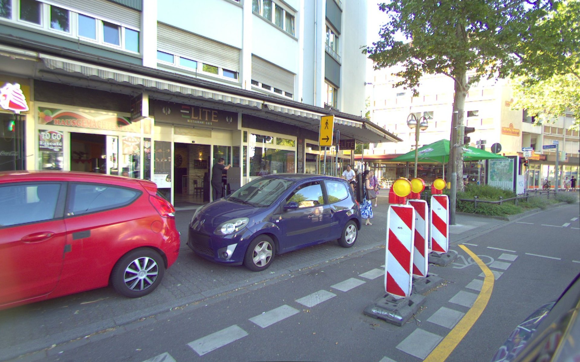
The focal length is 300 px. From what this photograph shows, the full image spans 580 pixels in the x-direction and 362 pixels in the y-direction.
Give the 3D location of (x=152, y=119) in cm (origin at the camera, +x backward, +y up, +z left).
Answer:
(-916, 170, 410)

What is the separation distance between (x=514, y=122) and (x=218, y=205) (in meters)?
35.3

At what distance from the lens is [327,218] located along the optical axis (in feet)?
18.7

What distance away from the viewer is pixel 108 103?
834 centimetres

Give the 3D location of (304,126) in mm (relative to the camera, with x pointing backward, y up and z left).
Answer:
(-14516, 2376, -895)

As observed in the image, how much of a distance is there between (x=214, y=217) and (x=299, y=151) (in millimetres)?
9778

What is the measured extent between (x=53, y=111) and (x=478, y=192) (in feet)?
48.4

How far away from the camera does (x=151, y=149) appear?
30.1ft

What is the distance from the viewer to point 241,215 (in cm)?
461

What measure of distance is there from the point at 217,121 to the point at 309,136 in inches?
225

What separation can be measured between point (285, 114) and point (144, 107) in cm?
549

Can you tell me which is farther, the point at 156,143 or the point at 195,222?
the point at 156,143

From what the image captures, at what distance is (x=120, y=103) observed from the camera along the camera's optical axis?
28.0 feet

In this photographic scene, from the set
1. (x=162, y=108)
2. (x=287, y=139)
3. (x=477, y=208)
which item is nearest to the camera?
(x=162, y=108)

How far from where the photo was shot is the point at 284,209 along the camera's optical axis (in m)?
4.95

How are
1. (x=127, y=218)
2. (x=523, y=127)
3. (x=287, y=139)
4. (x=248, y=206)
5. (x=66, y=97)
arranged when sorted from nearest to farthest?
(x=127, y=218), (x=248, y=206), (x=66, y=97), (x=287, y=139), (x=523, y=127)

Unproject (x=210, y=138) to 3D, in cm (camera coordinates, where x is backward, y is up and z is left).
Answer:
(-1119, 139, 284)

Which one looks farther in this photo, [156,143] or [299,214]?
[156,143]

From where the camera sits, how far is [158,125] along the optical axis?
32.6 ft

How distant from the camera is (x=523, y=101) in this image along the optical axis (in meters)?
25.1

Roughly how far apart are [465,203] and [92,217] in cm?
1210

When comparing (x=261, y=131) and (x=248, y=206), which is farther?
(x=261, y=131)

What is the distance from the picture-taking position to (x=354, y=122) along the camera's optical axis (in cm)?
1239
